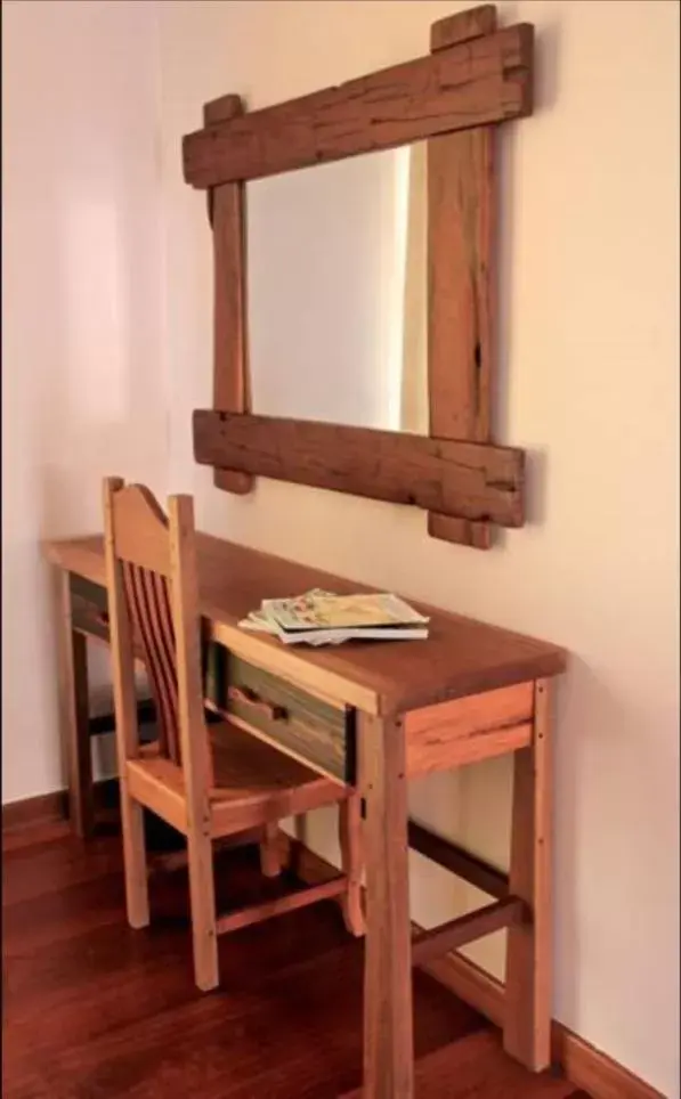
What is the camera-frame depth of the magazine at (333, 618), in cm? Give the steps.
Edges: (240, 620), (429, 620)
Real size across the line of sight ≈ 32.0 cm
Size in the image = 429 − 240 = 189 px
Focal length ≈ 1140 px
Depth = focal length × real size ÷ size in the image = 1140 × 32.0 ÷ 189 = 193.0 cm
